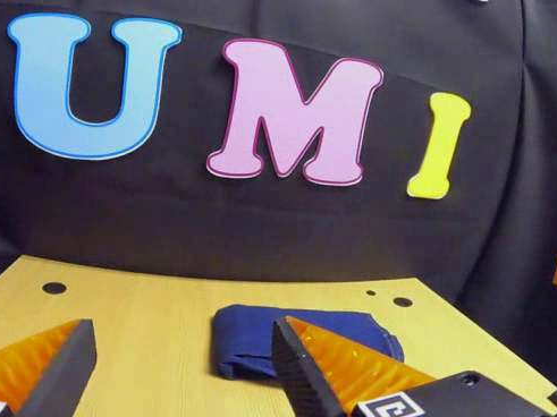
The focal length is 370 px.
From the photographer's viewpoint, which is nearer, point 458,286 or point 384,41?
point 384,41

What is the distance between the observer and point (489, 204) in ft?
3.235

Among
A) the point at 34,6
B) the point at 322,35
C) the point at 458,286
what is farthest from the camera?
the point at 458,286

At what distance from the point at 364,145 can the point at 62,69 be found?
0.649 m

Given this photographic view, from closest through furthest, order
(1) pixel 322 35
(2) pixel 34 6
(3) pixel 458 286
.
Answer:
(2) pixel 34 6 → (1) pixel 322 35 → (3) pixel 458 286

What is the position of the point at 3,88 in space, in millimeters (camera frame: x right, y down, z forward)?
(-517, -254, 513)

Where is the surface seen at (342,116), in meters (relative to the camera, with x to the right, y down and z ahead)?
(0.139, -0.214, 0.735)

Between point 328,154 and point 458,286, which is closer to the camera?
point 328,154

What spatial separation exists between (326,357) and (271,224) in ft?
2.287

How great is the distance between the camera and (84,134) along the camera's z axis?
0.606m

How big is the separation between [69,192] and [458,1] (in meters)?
1.049

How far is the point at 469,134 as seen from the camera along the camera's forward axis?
854mm

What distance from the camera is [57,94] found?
55.3 cm

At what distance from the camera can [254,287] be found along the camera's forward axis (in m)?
0.917

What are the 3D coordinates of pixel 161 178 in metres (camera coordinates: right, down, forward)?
(-0.236, -0.068, 0.705)

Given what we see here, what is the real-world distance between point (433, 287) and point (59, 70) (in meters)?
1.211

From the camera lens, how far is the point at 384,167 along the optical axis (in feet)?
2.704

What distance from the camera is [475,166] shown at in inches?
35.73

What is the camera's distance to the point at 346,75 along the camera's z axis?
699 mm

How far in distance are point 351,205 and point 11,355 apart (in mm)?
804

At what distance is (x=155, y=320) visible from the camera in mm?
674

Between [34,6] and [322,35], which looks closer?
[34,6]

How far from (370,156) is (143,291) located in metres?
0.624
